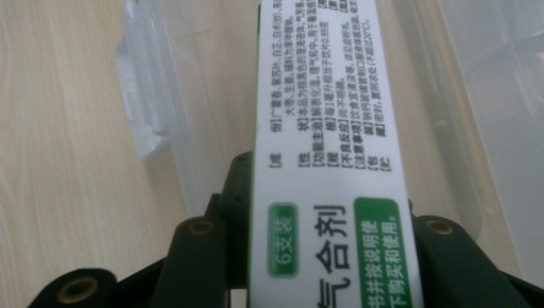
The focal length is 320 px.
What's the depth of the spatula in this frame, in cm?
I can't find the spatula in this picture.
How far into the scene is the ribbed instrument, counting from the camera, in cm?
I don't see any ribbed instrument in this image.
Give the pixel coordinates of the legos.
I don't see any legos in this image.
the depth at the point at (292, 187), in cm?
about 6.9 cm
